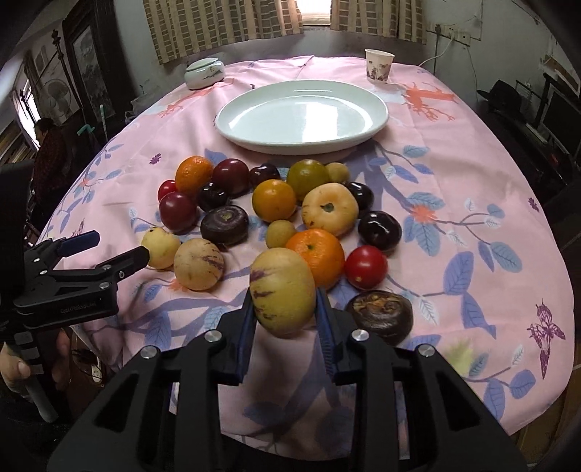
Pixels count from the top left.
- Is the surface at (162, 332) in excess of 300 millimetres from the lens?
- nope
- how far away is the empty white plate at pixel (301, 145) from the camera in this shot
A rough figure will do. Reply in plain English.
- Estimated at 217 millimetres.
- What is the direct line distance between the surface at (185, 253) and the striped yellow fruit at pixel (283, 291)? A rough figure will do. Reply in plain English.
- Estimated: 92 millimetres.
